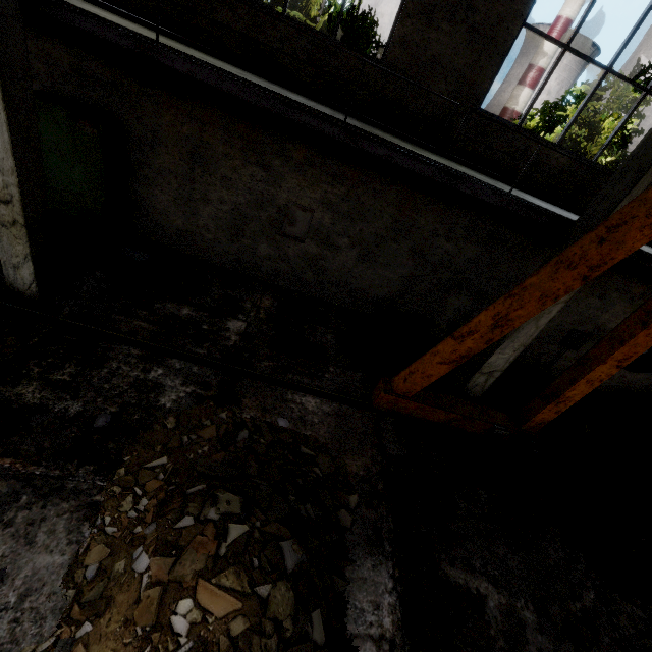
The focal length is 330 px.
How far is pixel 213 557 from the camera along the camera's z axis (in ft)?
9.87

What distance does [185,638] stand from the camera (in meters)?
2.62

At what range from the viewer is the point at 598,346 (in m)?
4.74

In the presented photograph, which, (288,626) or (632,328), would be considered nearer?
(288,626)

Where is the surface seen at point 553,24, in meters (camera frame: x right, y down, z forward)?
(42.89, -56.70, 61.41)

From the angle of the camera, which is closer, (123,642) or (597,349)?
(123,642)

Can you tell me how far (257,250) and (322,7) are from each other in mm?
10834

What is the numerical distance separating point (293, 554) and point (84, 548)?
2071 mm

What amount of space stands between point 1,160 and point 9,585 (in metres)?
4.80

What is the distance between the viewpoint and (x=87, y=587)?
3.02m

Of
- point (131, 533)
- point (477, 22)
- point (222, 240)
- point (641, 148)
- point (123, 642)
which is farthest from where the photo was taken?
point (222, 240)

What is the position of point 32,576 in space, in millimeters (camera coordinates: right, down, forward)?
(-2675, 2276, 2967)

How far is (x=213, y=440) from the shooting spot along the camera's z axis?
4.52 m

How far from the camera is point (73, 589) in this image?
2.98 m

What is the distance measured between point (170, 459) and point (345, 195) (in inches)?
236

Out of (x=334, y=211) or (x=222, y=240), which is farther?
(x=222, y=240)

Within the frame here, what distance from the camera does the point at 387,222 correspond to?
7.48m

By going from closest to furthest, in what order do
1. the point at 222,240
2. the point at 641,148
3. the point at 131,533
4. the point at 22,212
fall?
the point at 131,533 → the point at 641,148 → the point at 22,212 → the point at 222,240

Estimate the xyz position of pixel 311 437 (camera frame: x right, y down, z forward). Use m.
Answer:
(-0.23, 1.76, 5.16)

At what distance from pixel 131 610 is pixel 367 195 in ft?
24.0

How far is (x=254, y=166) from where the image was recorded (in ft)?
22.6

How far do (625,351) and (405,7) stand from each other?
6359 mm

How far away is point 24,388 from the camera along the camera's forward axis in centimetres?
424
